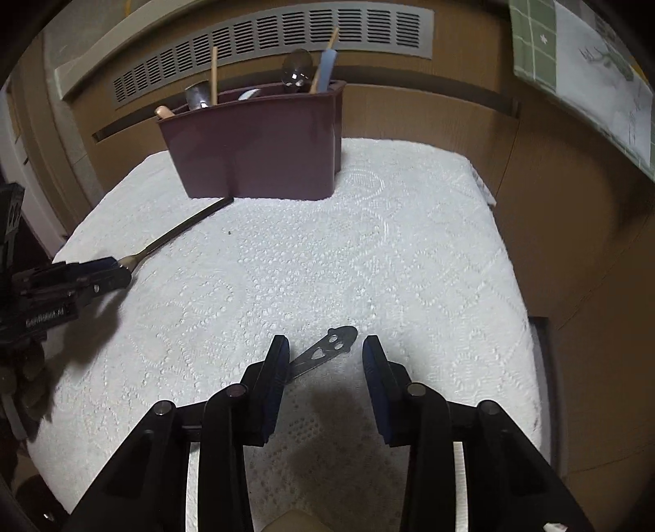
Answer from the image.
### how far away is point (245, 102) from the camera in this shot
Answer in cm. A rough figure will do. Number only.
16

### Tell me the distance from the viewpoint to point (229, 337). Answer in cm. A rough figure will do. Number only.
15

### Need the farther of point (215, 90) and point (322, 134) from the camera.
point (215, 90)

### Is point (383, 373) nearer to the point the photo was taken from than point (293, 105)?
yes

